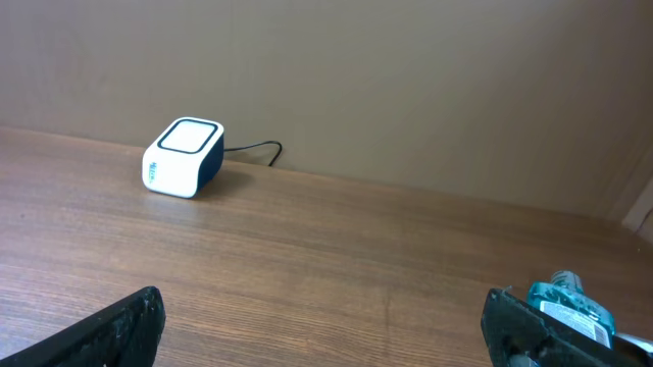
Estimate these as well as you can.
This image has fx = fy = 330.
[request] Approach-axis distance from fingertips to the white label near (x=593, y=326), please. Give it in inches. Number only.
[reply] 6.2
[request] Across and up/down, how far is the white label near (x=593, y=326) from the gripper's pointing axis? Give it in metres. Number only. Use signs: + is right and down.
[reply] [+0.258, +0.185]
